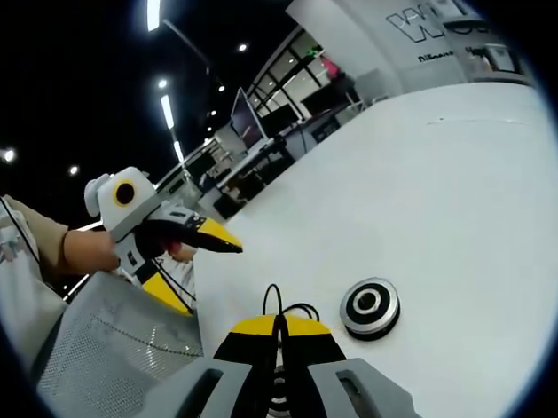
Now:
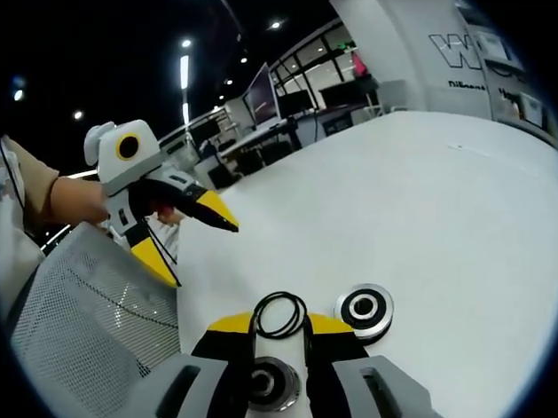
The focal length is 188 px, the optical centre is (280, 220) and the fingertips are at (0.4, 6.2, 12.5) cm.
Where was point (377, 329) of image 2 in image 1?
[382, 321]
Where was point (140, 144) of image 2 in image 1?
[135, 189]
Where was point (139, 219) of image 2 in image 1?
[148, 258]
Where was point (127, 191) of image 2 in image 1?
[132, 234]
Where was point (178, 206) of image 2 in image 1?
[184, 240]
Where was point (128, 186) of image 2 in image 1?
[133, 230]
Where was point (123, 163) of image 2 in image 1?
[123, 209]
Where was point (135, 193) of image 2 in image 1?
[141, 235]
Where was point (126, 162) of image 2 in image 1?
[126, 208]
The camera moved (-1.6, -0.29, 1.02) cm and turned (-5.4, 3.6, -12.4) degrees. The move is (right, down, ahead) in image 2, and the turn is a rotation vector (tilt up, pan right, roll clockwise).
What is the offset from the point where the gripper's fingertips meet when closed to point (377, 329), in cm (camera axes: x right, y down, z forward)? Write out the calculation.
Match in image 1: (382, 321)
Lens distortion: too large to triangulate
Estimated depth ≈ 9.2 cm
Right of the camera ≈ 6.1 cm
Down from the camera ≈ 6.9 cm
From the fingertips = (right, down, depth) - fingertips = (6.1, 6.9, 9.2) - (0.4, 6.2, 12.5) = (5.7, 0.7, -3.3) cm
Is that point where the fingertips would close? no
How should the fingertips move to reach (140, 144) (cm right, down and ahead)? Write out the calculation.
Match in image 1: (135, 189)
Lens distortion: too large to triangulate
Estimated depth ≈ 14.4 cm
Right of the camera ≈ -14.6 cm
Down from the camera ≈ -8.0 cm
From the fingertips = (right, down, depth) - fingertips = (-14.6, -8.0, 14.4) - (0.4, 6.2, 12.5) = (-15.0, -14.2, 1.9) cm
Is that point where the fingertips would close? no
